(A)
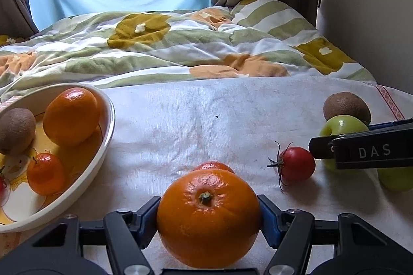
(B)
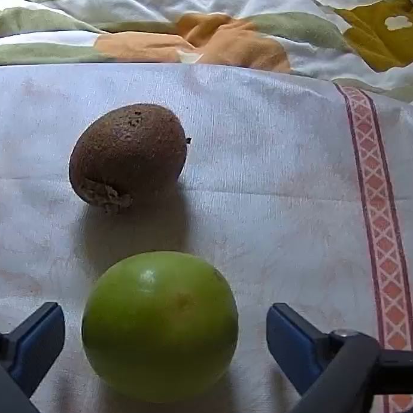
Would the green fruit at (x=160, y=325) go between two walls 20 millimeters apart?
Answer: No
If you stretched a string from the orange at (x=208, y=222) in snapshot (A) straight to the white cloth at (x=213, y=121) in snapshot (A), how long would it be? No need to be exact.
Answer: 163 millimeters
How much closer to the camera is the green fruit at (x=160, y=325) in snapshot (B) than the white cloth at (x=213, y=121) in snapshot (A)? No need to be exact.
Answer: 147 millimeters
